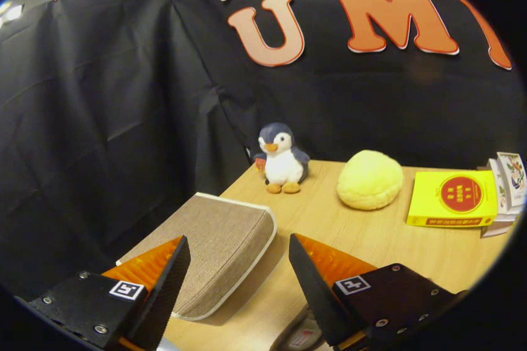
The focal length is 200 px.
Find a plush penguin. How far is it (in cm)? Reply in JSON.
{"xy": [282, 159], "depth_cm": 58.9}
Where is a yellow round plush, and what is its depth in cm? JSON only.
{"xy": [370, 179], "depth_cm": 38.5}
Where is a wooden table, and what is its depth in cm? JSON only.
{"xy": [394, 246], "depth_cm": 29.0}
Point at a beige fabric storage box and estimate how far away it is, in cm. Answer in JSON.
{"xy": [213, 249], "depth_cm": 28.4}
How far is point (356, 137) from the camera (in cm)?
63.5
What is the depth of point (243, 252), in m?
0.277
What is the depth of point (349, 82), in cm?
54.4
